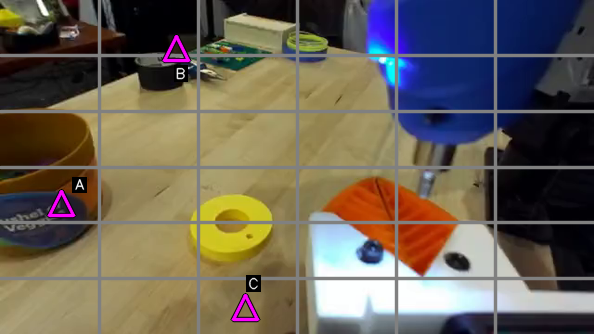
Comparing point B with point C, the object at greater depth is point B.
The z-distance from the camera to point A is 31.4 centimeters.
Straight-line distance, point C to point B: 183.4 centimeters.
